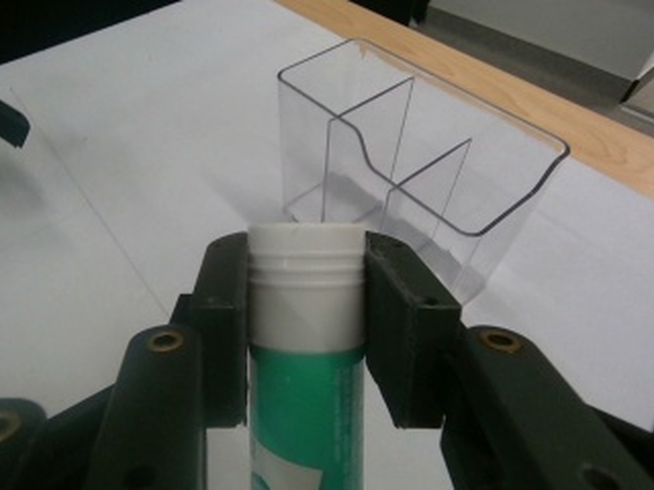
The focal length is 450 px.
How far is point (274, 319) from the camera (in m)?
0.087
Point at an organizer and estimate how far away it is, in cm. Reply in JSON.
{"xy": [430, 139], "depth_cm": 24.5}
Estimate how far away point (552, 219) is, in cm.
28.9
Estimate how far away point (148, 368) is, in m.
0.064
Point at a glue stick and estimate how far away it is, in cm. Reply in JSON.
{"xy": [305, 272], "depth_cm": 8.7}
